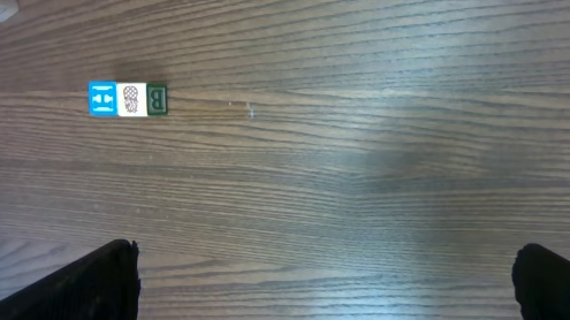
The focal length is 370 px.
Advance the TCP 48 centimeters along its approach direction: would it remain short of the blue-faced cube located at 103,88?
(A) Yes
(B) No
Answer: (B)
Where does the blue-faced cube located at 103,88 sit laterally compared with the fingertips?
(A) left by 21.5 centimeters
(B) right by 21.5 centimeters
Answer: (A)
